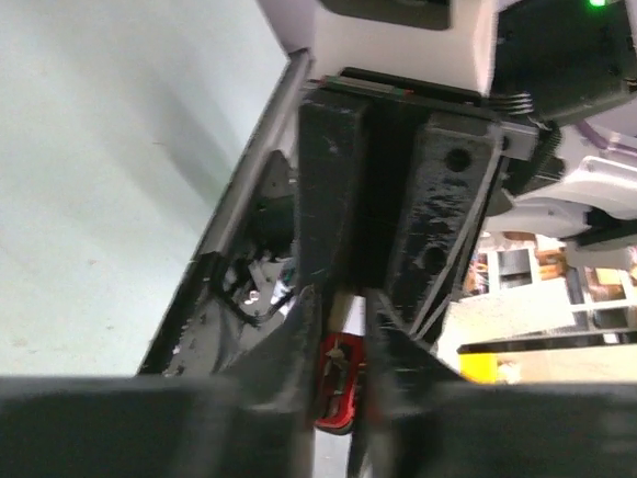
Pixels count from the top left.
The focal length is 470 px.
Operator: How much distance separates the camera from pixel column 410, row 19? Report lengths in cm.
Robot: Roughly 14.1 centimetres
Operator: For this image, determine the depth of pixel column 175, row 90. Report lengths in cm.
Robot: Roughly 42.3 centimetres
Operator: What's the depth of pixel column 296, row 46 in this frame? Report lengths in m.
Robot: Roughly 0.669 metres
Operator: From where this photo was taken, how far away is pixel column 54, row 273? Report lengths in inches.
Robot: Roughly 11.7 inches
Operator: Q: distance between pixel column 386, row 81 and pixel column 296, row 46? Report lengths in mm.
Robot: Roughly 565 millimetres
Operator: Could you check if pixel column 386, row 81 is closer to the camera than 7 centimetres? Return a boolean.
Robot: False
